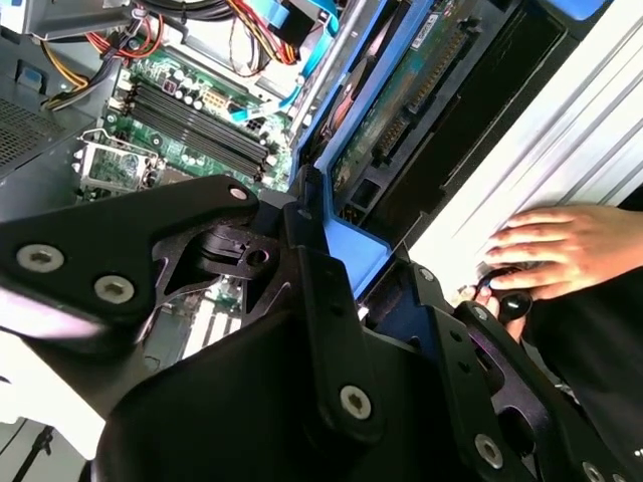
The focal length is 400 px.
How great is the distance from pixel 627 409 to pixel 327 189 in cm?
59.3

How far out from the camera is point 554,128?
0.396m

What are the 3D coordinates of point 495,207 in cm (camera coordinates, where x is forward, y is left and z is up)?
(44.4, -19.7, 3.6)

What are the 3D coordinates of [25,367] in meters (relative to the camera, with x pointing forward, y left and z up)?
(0.064, 0.048, -0.021)

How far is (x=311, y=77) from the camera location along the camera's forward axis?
0.284 metres

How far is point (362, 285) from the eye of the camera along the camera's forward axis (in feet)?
0.450

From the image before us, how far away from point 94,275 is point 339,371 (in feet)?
0.146

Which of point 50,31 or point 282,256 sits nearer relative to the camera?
point 282,256

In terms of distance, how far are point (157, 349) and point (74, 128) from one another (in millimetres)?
221

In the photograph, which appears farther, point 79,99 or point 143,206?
point 79,99

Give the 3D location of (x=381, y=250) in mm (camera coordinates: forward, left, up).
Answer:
(130, -20, -4)

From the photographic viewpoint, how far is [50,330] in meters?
0.062

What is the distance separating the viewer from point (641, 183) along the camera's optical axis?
42.7 cm

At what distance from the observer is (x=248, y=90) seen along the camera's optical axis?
14.28 inches

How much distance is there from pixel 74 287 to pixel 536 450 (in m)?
0.103

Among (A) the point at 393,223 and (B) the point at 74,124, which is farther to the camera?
(B) the point at 74,124

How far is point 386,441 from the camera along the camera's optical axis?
0.225 ft

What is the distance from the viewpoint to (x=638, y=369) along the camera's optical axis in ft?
1.648

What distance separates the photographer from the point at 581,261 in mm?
417

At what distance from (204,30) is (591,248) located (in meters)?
0.437

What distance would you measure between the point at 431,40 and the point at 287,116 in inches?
10.35

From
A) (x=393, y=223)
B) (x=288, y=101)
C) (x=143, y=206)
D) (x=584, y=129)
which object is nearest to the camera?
(x=143, y=206)

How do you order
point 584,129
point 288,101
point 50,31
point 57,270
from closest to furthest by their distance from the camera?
point 57,270 < point 50,31 < point 288,101 < point 584,129
